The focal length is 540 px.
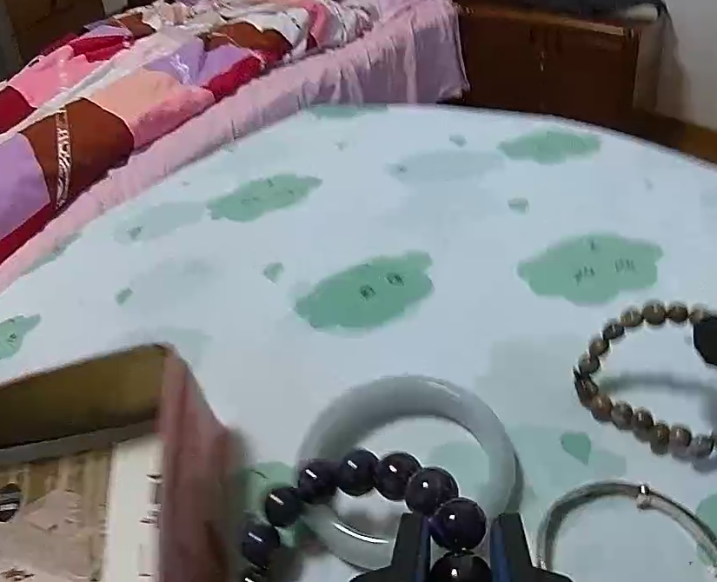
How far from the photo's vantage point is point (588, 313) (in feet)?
0.695

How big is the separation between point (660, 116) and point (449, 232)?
171.5 cm

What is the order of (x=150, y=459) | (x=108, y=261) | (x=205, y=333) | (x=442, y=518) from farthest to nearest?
(x=108, y=261) → (x=205, y=333) → (x=150, y=459) → (x=442, y=518)

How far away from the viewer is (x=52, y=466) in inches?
7.86

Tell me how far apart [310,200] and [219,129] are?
2.358ft

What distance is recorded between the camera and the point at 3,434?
0.202m

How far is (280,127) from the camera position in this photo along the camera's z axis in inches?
15.73

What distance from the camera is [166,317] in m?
0.262

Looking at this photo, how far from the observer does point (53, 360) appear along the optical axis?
25.6 centimetres

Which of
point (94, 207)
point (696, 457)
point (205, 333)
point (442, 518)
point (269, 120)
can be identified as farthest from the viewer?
point (269, 120)

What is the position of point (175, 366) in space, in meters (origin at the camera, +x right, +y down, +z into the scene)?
(-0.062, 0.023, 0.173)

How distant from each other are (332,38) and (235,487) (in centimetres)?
121.6

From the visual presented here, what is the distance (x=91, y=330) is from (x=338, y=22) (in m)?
1.146

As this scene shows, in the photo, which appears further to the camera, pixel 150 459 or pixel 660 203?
pixel 660 203

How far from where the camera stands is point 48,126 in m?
0.806

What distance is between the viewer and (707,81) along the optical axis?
137.1 cm

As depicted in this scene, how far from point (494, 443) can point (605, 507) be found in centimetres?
4.4

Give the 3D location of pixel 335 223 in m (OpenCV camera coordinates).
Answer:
(-0.013, -0.037, 0.291)

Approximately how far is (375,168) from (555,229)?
12.2 cm

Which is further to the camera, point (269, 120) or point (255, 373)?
point (269, 120)

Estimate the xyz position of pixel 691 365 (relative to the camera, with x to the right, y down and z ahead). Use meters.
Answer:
(0.131, 0.025, 0.181)

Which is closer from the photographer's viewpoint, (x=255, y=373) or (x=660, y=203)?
(x=255, y=373)

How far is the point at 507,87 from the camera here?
1453 millimetres
